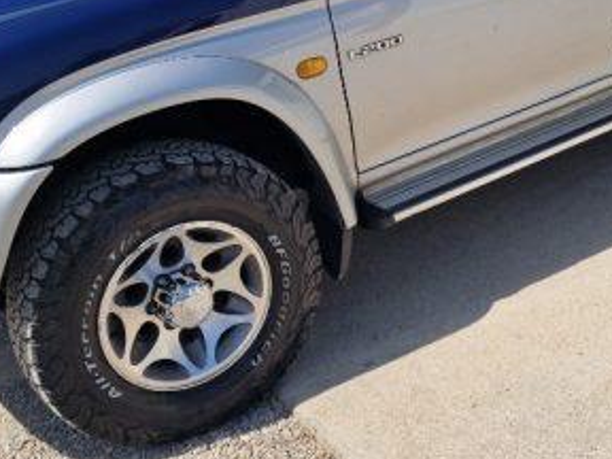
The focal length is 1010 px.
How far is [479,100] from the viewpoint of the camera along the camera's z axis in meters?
3.23

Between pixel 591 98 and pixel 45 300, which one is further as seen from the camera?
pixel 591 98

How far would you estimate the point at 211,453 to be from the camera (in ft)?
9.56

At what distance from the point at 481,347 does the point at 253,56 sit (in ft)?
3.91

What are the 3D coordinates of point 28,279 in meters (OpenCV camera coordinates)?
(-0.69, 0.12, 2.62)

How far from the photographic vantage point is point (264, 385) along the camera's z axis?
3.02 m

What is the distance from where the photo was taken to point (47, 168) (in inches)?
98.5

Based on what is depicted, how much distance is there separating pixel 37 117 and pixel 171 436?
99 cm

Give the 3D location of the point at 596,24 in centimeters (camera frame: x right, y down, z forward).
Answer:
(101, -71, 341)

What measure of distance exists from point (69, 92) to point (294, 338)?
39.6 inches

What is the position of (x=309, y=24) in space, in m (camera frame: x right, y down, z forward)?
(0.01, -0.57, 2.79)

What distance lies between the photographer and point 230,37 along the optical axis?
2.70 meters

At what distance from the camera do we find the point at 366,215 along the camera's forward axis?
10.2 feet

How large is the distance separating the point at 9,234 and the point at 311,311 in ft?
3.05

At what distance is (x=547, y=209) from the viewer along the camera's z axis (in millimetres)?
4055

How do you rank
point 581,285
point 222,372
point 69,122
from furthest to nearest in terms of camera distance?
point 581,285
point 222,372
point 69,122

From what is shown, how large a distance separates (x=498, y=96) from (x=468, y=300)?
715 millimetres

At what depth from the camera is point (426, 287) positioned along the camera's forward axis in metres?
3.59

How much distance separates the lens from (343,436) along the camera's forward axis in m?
2.89

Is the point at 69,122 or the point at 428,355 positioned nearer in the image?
the point at 69,122

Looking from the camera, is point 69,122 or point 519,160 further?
point 519,160

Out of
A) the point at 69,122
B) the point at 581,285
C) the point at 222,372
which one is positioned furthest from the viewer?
the point at 581,285

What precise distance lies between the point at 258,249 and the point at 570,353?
103 cm
